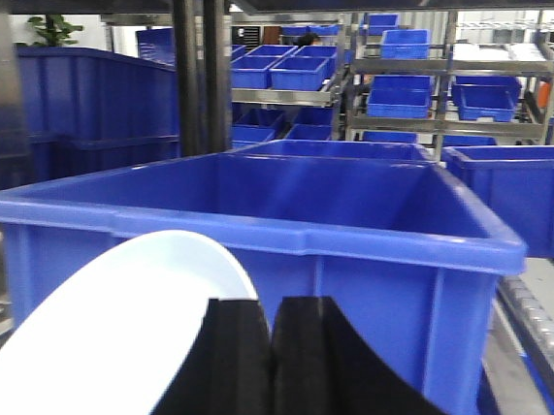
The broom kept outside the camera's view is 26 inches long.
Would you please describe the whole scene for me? A dark gripper reaches in from the bottom of the photo, next to a smooth white object in the lower left. Behind them is a big open container with a wide rim, and further back there are shelves holding more containers. A bit of green foliage can be seen at the upper left.
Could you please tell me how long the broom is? The broom is 26 inches long, according to the information given.
Under 21 cm from the camera, point [99, 326]? No.
Guess how far the plate at pixel [103, 362] is from the lens. [cm] A rough figure will do. Answer in a sentence. The camera sees the plate at pixel [103, 362] at a depth of 25 cm.
How far off is point [477, 254] from whoever took this picture, in cm? A rough figure will do. Tell me briefly. The camera depth at point [477, 254] is 27 cm.
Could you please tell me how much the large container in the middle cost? I'm sorry, but I can't tell its price from the photo.
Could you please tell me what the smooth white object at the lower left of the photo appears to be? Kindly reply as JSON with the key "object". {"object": "plate"}
For this image, determine the depth of point [255, 379]. [cm] A rough figure will do. Tell me briefly. In camera coordinates, point [255, 379] has a depth of 9 cm.
